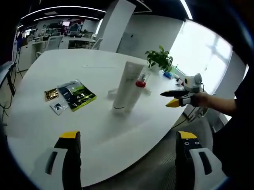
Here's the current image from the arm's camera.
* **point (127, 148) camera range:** 21 cm
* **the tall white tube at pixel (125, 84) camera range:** 22 cm
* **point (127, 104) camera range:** 30 cm
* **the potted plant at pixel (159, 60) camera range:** 92 cm
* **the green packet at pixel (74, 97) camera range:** 27 cm
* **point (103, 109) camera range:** 29 cm
